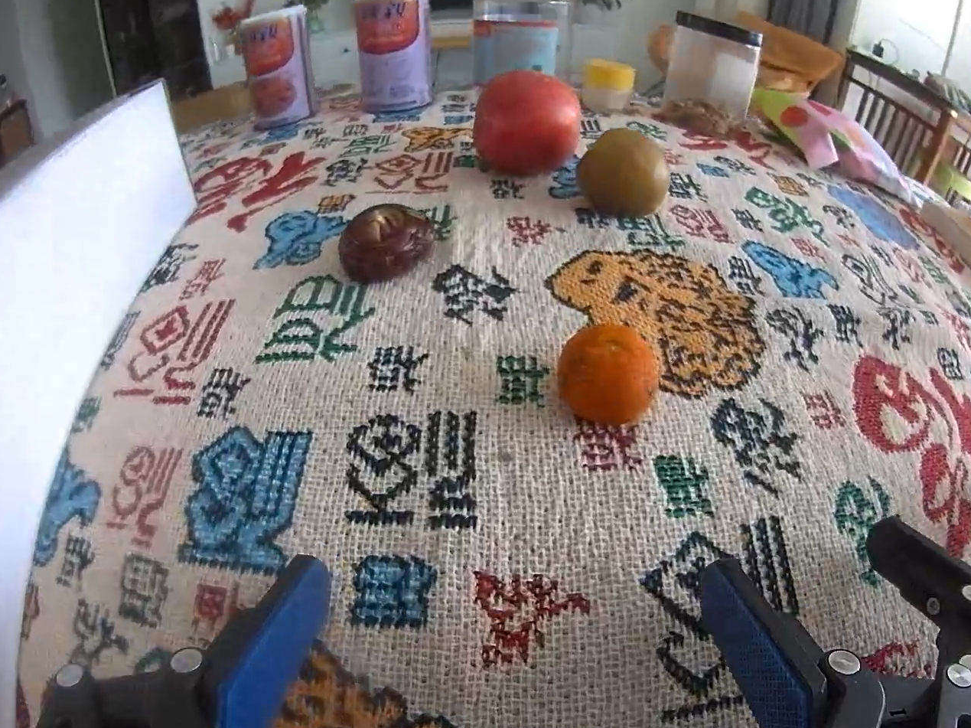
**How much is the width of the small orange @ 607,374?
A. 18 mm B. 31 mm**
B. 31 mm

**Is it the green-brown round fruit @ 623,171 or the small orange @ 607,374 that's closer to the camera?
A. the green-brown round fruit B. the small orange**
B. the small orange

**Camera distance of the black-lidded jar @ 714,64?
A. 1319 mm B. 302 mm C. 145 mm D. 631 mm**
B. 302 mm

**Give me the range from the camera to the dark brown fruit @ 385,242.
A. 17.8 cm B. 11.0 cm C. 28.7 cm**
A. 17.8 cm

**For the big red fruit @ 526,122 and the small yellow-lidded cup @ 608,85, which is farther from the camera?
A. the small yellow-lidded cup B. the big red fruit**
A. the small yellow-lidded cup

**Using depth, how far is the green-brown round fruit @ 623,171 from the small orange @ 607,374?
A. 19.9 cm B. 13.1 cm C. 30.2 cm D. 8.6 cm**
B. 13.1 cm

